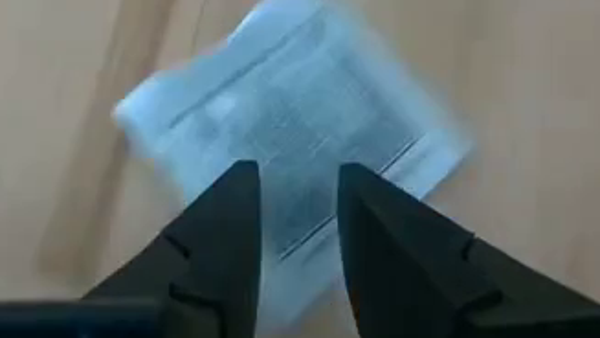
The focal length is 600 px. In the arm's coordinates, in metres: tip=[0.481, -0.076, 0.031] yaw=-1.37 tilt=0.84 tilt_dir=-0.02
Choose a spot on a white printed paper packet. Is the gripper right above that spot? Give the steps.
White printed paper packet: at (301, 101)
Where the gripper would land: (284, 202)
Error right in the image ≈ 0.004 m
Error up in the image ≈ 0.022 m
Image right, in the arm's axes = (cos(yaw), sin(yaw)) = (cos(-1.37), sin(-1.37)) = (0.199, -0.980)
Image up, in the arm's axes = (-sin(yaw), cos(yaw)) = (0.980, 0.199)
Move = error right × image right + error up × image up = 0.004 × (0.199, -0.980) + 0.022 × (0.980, 0.199) = (0.022, 0.000) m
Goal = tip + move = (0.481, -0.076) + (0.022, 0.000) = (0.503, -0.076) m
Distance to move = √(0.022² + 0.000²) = 0.022 m
Lined up (within 0.02 m)? 0.022 ≥ 0.02, so no
